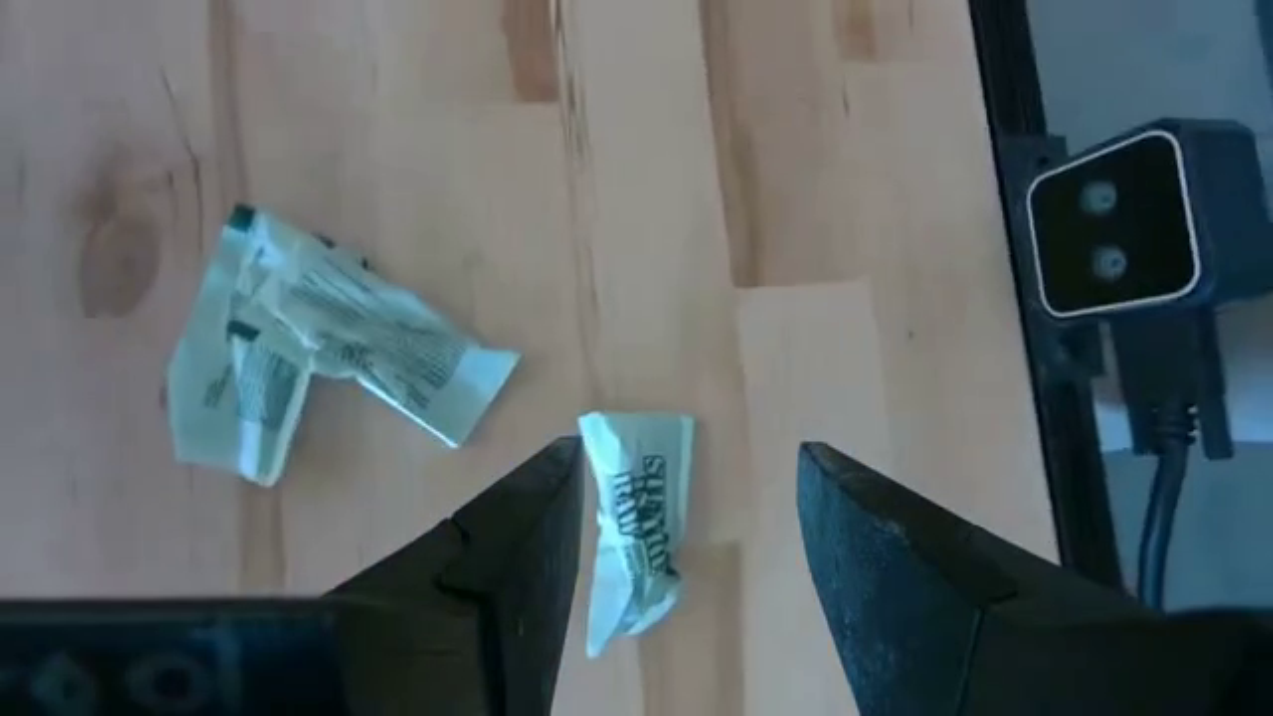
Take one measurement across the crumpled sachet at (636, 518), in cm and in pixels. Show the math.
Actual size ≈ 5.7 cm
Opposite edges: (636, 412), (636, 633)
Size in the image = 633 − 412 = 221 px
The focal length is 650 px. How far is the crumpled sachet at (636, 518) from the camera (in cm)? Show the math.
Distance = focal length × actual size ÷ size in the image = 650 × 5.7 ÷ 221 = 16.8 cm
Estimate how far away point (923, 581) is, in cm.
6.9
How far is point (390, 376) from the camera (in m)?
0.157
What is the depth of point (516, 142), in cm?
17.6
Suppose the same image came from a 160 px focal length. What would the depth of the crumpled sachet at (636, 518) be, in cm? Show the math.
Distance = focal length × actual size ÷ size in the image = 160 × 5.7 ÷ 221 = 4.1 cm
